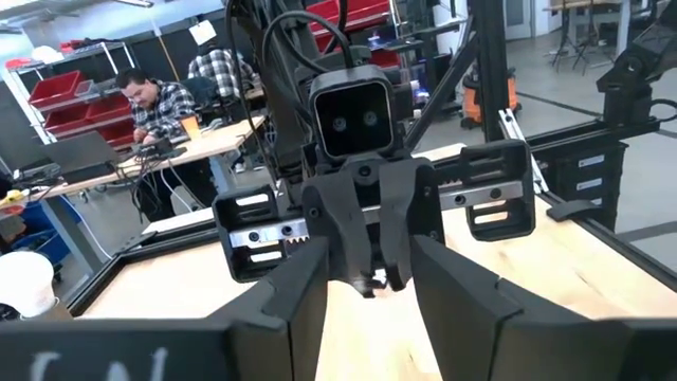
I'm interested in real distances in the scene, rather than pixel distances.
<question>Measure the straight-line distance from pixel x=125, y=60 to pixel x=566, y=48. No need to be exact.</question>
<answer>about 512 centimetres</answer>
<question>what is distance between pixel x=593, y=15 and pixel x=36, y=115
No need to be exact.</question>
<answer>about 604 centimetres</answer>
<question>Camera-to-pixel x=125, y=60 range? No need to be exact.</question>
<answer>about 386 centimetres</answer>
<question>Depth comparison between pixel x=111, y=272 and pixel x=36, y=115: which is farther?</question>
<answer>pixel x=36, y=115</answer>
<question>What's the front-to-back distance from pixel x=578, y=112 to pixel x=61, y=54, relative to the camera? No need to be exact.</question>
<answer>about 106 centimetres</answer>
